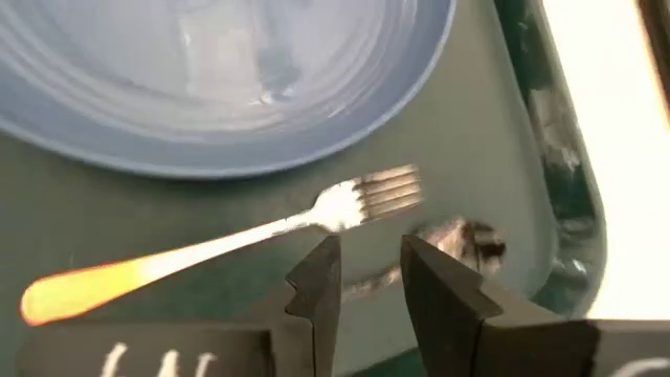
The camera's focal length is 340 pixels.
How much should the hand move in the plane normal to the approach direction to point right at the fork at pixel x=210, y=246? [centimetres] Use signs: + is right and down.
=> -6.7, 2.1
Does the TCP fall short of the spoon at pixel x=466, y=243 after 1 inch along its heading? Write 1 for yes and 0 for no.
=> 1
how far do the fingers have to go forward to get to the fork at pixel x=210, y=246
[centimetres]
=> 3.7
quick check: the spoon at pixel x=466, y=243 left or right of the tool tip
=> right
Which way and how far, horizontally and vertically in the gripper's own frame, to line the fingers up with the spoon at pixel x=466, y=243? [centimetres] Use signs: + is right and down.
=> 5.9, 3.4
